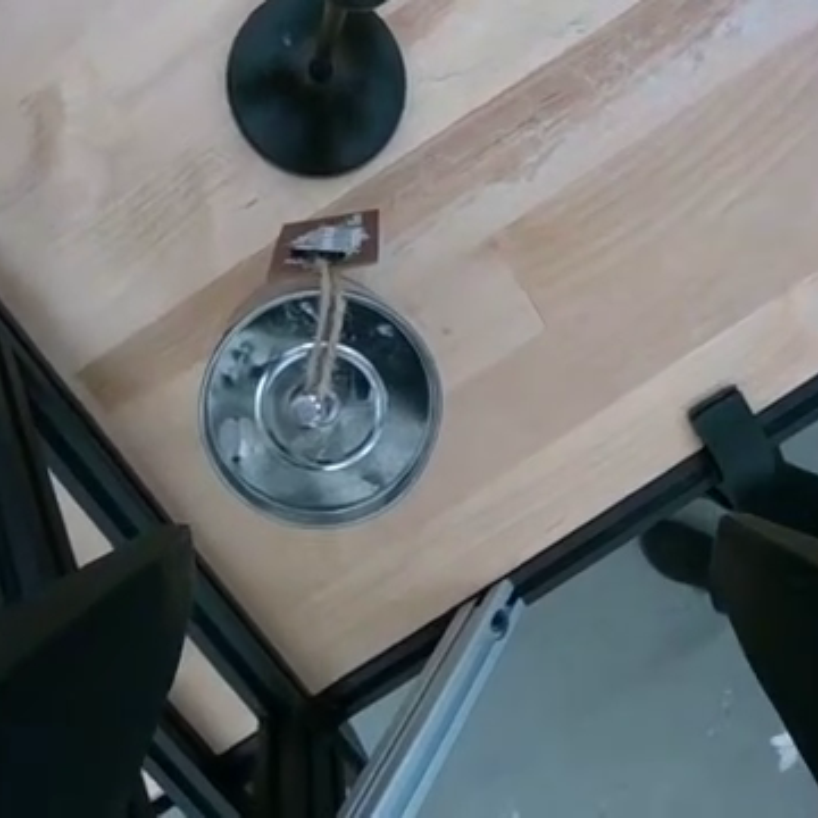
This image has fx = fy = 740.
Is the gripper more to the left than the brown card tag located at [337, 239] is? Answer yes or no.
No
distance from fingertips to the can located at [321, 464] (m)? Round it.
About 0.12 m
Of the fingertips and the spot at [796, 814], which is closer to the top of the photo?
The fingertips
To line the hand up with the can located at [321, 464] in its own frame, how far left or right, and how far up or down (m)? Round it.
0.03 m left, 0.04 m down
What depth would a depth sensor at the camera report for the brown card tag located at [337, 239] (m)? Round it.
About 0.24 m
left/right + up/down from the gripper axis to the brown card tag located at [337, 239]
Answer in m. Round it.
0.02 m left, 0.03 m up
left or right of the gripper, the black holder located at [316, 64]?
Left
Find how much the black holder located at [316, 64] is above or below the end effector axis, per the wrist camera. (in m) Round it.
0.09 m up
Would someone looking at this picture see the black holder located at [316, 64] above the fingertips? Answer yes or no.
Yes
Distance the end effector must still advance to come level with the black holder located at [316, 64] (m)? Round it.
About 0.20 m
